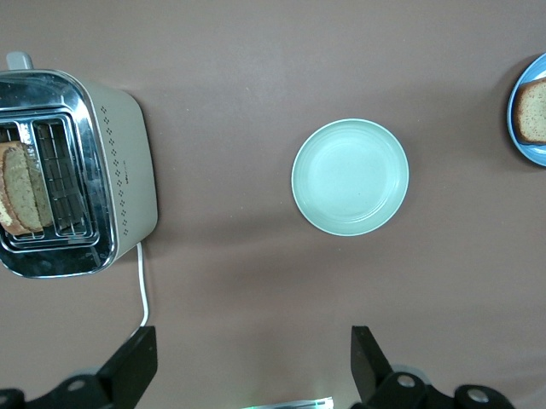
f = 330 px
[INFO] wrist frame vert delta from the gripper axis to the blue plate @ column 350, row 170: 9.1 centimetres up
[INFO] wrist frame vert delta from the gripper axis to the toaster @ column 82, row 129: 13.4 centimetres up
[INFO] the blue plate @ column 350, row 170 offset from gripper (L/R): 13.8 centimetres right
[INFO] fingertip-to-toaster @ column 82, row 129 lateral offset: 21.4 centimetres left
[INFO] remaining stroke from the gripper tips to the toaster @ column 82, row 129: 22.7 centimetres
